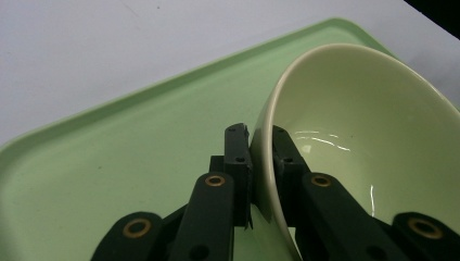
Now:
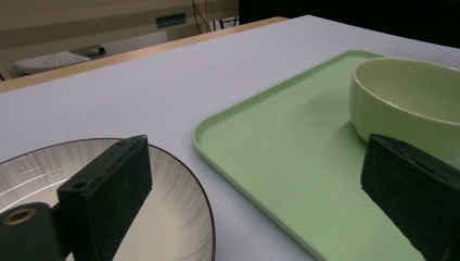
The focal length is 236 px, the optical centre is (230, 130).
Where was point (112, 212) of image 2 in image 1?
on the gripper
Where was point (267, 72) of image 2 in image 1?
[202, 29]
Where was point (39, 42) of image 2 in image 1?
out of view
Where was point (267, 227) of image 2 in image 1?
out of view
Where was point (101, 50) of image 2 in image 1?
out of view
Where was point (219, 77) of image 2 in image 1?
[118, 25]
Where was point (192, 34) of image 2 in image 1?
out of view
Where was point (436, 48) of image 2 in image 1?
[441, 37]
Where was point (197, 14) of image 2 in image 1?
out of view
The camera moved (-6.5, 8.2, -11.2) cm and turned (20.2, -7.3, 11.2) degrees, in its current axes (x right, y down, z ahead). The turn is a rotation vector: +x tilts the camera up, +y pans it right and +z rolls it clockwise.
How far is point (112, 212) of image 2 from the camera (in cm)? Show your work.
Match in image 1: it moves with the camera, so can't triangulate
Depth by eye: about 6.8 cm
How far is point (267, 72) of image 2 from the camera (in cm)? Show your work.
Match in image 1: (202, 29)
Lens distortion: small
Without the rotation = (202, 29) rotated by (-20.2, 7.3, -11.2) degrees = (224, 122)
Disparity in y = 122 - 72 = 50 px
Pixels from centre = 122 - 130 = -8 px
Depth = (focal length * move down - pixels from centre * move ahead) / disparity = (236 * 8.2 - (-8) * (-11.2)) / 50 = (1935.2 - 89.6) / 50 = 1845.6 / 50 = 36.9 cm
